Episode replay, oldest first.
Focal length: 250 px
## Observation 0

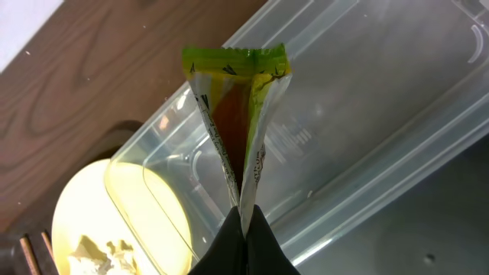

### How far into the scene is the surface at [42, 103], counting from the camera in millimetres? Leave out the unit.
340

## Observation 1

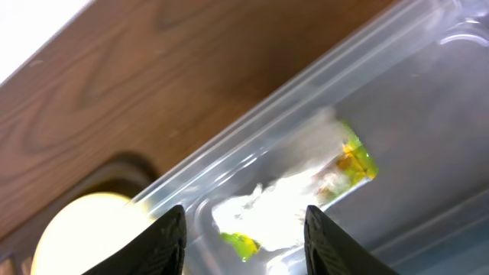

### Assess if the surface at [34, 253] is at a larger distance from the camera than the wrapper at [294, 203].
Yes.

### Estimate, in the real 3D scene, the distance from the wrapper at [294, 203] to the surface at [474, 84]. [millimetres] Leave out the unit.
164

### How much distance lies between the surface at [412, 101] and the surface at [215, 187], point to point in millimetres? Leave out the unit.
182

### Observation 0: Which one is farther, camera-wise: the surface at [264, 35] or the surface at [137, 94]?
surface at [137, 94]

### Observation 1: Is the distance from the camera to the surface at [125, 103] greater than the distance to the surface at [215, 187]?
Yes.

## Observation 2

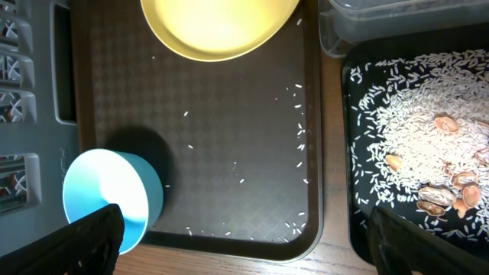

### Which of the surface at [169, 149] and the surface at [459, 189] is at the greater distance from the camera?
surface at [169, 149]

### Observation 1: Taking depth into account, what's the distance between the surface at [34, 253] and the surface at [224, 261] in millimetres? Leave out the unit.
250

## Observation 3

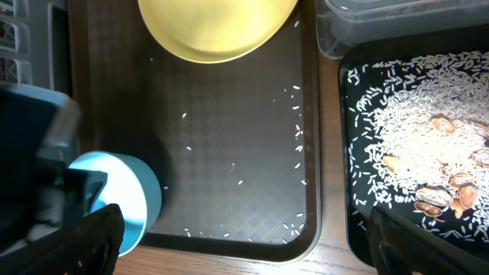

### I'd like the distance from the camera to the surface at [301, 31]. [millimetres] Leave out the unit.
245

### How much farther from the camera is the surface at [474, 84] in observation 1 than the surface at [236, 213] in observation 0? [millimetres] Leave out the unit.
100

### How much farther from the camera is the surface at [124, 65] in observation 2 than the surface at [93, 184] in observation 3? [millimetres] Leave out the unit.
70

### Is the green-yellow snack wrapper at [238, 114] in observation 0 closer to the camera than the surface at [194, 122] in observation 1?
Yes.

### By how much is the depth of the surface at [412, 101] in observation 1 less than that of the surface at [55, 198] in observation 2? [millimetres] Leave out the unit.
106

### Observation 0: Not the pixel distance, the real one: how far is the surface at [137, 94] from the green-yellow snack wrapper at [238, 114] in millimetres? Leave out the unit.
247

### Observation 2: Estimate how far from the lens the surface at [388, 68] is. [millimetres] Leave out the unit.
226

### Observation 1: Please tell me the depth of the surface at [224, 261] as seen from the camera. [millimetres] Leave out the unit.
228

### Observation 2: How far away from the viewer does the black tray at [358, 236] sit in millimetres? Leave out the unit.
241

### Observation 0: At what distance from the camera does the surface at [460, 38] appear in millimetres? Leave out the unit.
211

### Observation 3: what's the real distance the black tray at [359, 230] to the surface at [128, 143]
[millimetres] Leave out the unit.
280

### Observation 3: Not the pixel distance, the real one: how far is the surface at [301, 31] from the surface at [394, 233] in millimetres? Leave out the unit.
215

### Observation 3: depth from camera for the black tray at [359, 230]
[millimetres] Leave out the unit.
241

